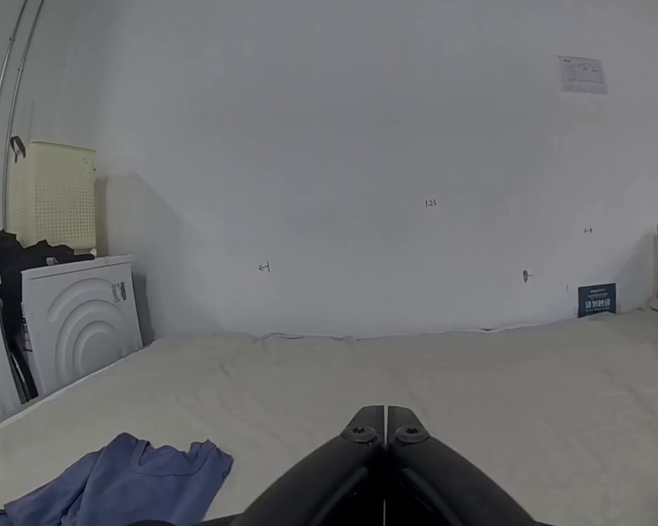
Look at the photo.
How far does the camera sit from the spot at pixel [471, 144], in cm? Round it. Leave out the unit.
111

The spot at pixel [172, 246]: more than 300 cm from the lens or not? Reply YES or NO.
NO

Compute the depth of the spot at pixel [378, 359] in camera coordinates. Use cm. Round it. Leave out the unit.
95

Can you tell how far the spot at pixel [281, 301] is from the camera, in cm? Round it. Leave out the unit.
132

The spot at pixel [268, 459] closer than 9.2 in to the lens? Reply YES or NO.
NO

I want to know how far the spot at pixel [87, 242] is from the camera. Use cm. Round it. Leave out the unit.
135

